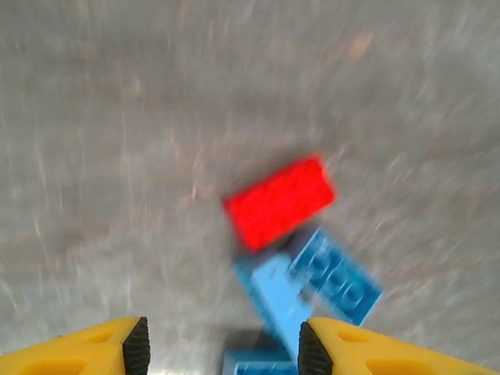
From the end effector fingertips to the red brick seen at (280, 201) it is 14 centimetres.
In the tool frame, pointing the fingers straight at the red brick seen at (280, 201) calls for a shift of 3 centimetres to the right and 3 centimetres down.
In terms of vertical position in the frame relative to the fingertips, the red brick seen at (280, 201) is further up.
